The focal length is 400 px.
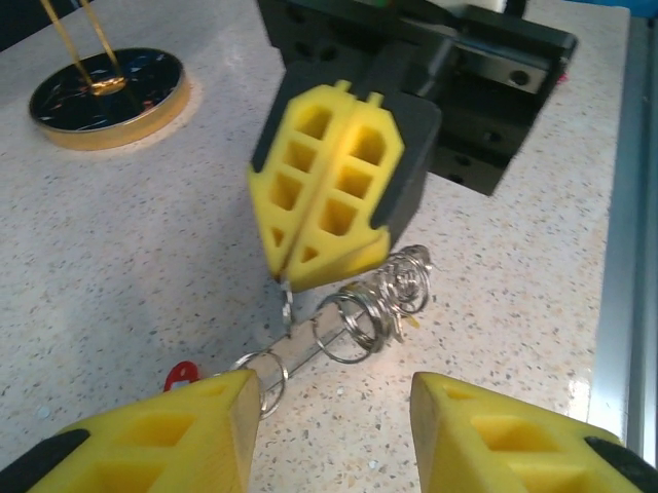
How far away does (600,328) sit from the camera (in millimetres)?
244

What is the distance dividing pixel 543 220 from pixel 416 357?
14.7 centimetres

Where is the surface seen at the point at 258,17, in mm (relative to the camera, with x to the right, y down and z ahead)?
(-93, -300, 522)

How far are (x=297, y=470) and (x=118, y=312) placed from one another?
0.159m

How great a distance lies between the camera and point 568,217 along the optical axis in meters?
0.295

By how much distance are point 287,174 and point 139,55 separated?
16.30 inches

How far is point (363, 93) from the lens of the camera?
0.392 ft

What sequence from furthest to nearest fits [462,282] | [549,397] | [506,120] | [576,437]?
[462,282] → [549,397] → [506,120] → [576,437]

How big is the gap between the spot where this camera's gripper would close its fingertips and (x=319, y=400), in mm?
145

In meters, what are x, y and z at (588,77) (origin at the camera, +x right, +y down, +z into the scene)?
(0.261, -0.170, 0.398)

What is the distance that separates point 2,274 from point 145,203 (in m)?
0.113

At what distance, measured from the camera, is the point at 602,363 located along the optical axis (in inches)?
9.12

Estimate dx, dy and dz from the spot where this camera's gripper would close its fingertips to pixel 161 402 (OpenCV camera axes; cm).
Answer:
(-3.2, -0.5, -1.9)

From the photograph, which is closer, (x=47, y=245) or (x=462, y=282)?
(x=462, y=282)

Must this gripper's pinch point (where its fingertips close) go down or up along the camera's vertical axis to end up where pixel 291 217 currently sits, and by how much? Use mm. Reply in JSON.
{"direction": "up", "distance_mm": 43}

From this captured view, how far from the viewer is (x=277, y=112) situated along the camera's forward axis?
12.8 cm

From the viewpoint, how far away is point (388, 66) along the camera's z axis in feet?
0.387

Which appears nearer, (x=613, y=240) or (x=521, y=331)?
(x=521, y=331)

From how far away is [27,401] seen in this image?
0.237 m

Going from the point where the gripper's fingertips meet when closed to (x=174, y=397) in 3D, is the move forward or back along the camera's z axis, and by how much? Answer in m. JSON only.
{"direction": "back", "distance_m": 0.018}

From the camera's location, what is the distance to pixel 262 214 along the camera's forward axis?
0.129m

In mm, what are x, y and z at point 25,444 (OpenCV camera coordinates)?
(-171, 112, 223)

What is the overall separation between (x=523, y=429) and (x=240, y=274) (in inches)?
9.23

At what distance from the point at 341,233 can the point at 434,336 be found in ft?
0.458

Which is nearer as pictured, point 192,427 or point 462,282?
point 192,427

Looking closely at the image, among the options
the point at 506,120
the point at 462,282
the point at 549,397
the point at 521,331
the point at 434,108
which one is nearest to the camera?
the point at 434,108

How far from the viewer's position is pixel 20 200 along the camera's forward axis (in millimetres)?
341
